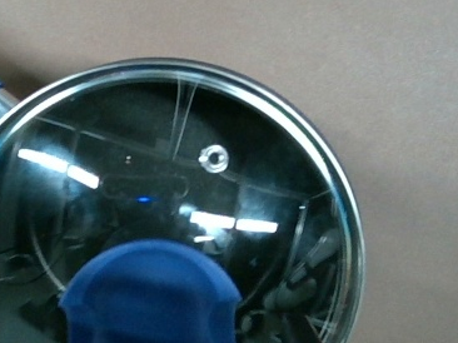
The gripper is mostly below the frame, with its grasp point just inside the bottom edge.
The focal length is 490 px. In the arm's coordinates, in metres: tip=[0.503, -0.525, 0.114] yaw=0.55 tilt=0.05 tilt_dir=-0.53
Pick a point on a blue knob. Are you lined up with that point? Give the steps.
Blue knob: at (149, 327)
Where the gripper would land: (139, 341)
Offset right in the picture: about 0.004 m
Offset up in the picture: about 0.010 m
Picture right, in the arm's axes = (cos(yaw), sin(yaw)) = (cos(0.55), sin(0.55)) = (0.853, 0.523)
Picture up, in the arm's axes = (-sin(yaw), cos(yaw)) = (-0.523, 0.853)
Move = offset right * picture right + offset up * picture up = 0.004 * (0.853, 0.523) + 0.010 * (-0.523, 0.853) = (-0.002, 0.011) m
Goal = tip + move = (0.503, -0.525) + (-0.002, 0.011) = (0.501, -0.514) m
Distance to move = sqrt((-0.002)^2 + 0.011^2) = 0.011 m
Lined up (within 0.02 m)? 0.011 < 0.02, so yes
